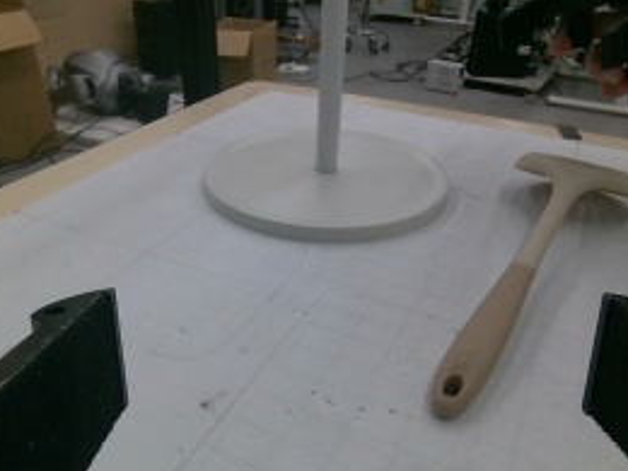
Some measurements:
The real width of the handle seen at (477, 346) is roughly 2.2 centimeters.
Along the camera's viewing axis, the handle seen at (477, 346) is 26.6 centimeters out.
